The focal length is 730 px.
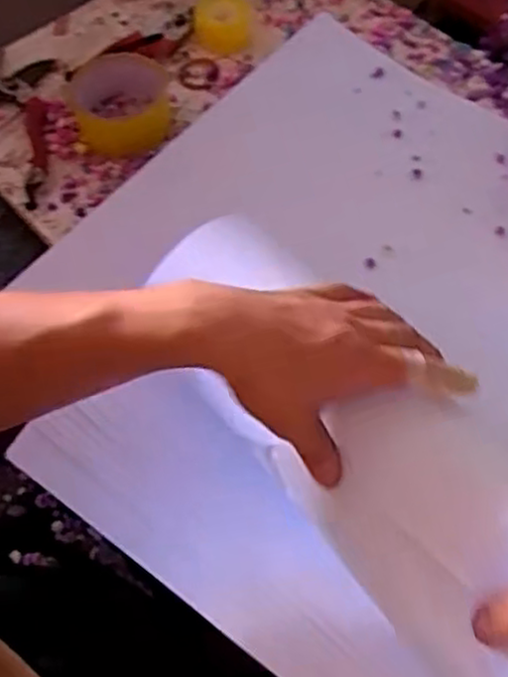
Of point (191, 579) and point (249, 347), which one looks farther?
point (191, 579)

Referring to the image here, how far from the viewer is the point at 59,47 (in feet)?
2.63

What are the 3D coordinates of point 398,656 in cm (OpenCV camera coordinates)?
(8.8, 19.3, 46.8)

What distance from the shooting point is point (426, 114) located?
716 mm

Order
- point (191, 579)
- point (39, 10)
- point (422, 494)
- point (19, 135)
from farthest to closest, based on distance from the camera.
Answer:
point (39, 10) > point (19, 135) > point (191, 579) > point (422, 494)

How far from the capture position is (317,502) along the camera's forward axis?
479 millimetres

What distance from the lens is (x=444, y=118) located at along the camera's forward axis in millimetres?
714

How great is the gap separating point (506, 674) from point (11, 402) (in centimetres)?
32.2

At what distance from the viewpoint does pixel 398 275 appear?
2.062 feet

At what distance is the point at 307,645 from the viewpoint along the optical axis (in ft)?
1.59

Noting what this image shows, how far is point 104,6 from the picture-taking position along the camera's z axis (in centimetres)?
82.6

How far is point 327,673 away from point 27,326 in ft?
0.94

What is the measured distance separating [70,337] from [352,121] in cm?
41.1

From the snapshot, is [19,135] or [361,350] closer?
[361,350]

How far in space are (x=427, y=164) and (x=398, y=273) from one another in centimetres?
12.7

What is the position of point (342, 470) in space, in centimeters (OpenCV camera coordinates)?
(5.4, 7.9, 45.5)

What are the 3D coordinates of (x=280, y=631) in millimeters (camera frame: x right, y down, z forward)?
(17, 187, 492)

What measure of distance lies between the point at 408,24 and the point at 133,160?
35.8 cm

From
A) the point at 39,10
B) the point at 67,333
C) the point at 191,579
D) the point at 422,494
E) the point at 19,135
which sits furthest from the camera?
the point at 39,10

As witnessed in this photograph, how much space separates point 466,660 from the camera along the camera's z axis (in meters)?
0.45

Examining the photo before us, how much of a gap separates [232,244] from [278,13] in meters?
0.42

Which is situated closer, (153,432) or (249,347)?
(249,347)

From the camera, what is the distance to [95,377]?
1.375ft
